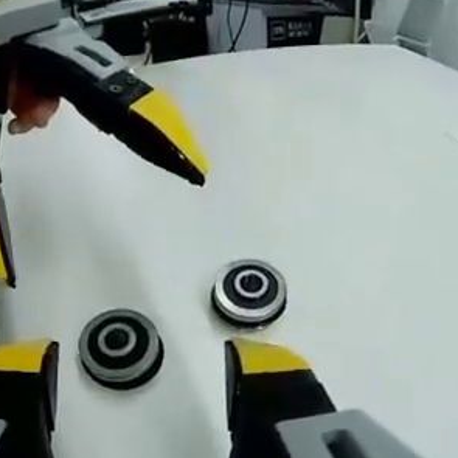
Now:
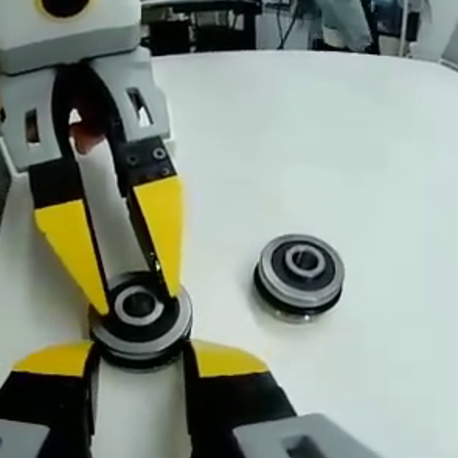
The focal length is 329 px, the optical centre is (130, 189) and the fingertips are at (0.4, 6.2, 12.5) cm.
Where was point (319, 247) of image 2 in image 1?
[263, 269]
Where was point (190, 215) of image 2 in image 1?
[148, 243]
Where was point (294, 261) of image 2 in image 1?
[241, 285]
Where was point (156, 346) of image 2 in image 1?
[134, 371]
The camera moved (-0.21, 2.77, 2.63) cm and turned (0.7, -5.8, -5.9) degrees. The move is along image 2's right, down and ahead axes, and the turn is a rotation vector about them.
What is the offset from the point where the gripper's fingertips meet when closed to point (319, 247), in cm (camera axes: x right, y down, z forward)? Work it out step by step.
In image 1: (263, 269)
Lens distortion: noticeable, but triangulation still works here
Without the rotation = (263, 269) rotated by (-0.7, 5.8, 5.9) degrees = (294, 293)
Disparity in y = 293 − 247 = 46 px
Pixels from centre = 293 − 189 = 104 px
Depth = (focal length × move down − pixels from centre × move ahead) ÷ disparity = (329 × 2.77 − 104 × 2.63) ÷ 46 = (911.33 − 273.52) ÷ 46 = 637.81 ÷ 46 = 13.9 cm
Right of the camera ≈ 9.2 cm
Down from the camera ≈ 2.8 cm
Offset = (right, down, depth) − fingertips = (9.2, 2.8, 13.9) − (0.4, 6.2, 12.5) = (8.8, -3.4, 1.4) cm
Between the fingers? no
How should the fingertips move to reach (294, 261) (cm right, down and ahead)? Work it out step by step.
In image 1: (241, 285)
Lens distortion: noticeable, but triangulation still works here
Without the rotation = (241, 285) rotated by (-0.7, 5.8, 5.9) degrees = (269, 306)
Disparity in y = 306 − 261 = 45 px
Pixels from centre = 306 − 189 = 117 px
Depth = (focal length × move down − pixels from centre × move ahead) ÷ disparity = (329 × 2.77 − 117 × 2.63) ÷ 45 = (911.33 − 307.71) ÷ 45 = 603.62 ÷ 45 = 13.4 cm
Right of the camera ≈ 7.4 cm
Down from the camera ≈ 3.3 cm
Offset = (right, down, depth) − fingertips = (7.4, 3.3, 13.4) − (0.4, 6.2, 12.5) = (7.0, -2.9, 0.9) cm
Between the fingers? no
